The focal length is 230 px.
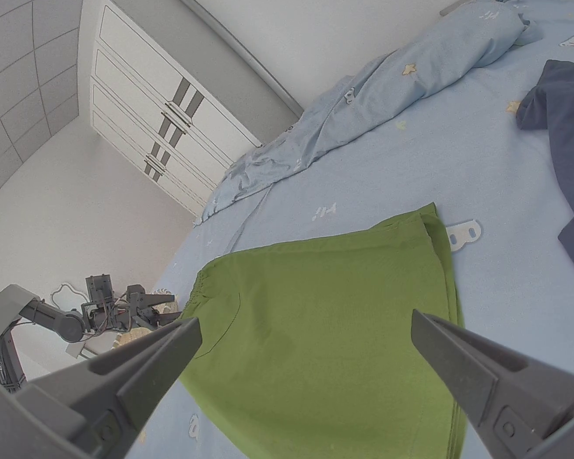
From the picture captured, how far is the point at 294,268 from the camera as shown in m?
0.306

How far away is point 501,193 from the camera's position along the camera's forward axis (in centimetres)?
16.4

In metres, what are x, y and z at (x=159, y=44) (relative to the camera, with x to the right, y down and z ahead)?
(-0.772, -1.058, 0.978)

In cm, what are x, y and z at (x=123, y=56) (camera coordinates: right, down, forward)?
(-114.5, -114.4, 108.9)

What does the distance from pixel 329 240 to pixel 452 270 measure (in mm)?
150

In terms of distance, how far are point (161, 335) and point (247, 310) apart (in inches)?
9.57

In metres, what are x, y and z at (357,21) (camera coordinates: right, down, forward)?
(0.398, -1.201, 0.958)

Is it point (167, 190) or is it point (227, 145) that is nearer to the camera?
point (227, 145)

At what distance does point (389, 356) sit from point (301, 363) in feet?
0.296

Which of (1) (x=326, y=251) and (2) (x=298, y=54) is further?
(2) (x=298, y=54)

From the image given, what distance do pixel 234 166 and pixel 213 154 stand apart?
0.494 metres

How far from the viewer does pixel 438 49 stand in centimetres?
31.7

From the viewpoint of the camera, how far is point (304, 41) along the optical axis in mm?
1173

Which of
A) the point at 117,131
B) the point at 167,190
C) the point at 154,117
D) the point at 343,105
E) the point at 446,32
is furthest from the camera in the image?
the point at 167,190

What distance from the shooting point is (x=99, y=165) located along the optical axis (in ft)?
9.279

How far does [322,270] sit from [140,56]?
5.624ft

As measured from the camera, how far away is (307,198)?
1.570ft

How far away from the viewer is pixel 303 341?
0.757 ft

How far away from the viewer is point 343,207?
36.0 cm

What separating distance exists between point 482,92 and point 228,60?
1593 millimetres

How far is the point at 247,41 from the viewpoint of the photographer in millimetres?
1276

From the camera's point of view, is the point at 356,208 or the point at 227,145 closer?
the point at 356,208

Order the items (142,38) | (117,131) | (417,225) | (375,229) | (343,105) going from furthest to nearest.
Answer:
(117,131) > (142,38) > (343,105) > (375,229) > (417,225)
